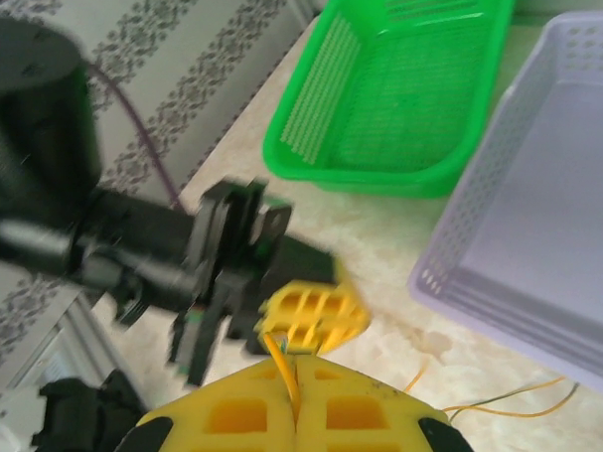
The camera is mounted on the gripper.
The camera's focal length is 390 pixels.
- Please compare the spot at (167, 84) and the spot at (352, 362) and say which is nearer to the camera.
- The spot at (352, 362)
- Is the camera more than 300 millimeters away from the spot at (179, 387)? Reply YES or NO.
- YES
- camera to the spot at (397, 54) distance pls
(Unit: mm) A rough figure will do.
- About 606 millimeters
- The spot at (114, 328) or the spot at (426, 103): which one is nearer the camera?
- The spot at (426, 103)
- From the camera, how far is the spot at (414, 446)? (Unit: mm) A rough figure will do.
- About 57 millimeters
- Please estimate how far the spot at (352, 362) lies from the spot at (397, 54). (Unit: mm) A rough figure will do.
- About 462 millimeters
